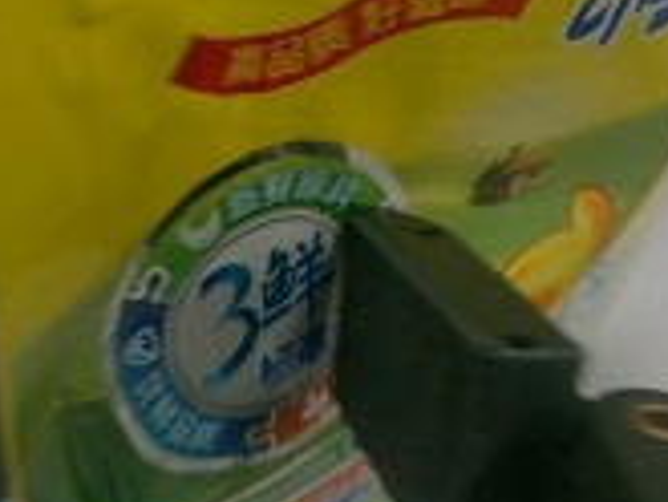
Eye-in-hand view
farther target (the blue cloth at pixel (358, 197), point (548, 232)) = not in this picture
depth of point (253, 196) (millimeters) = 92
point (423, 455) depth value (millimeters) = 90
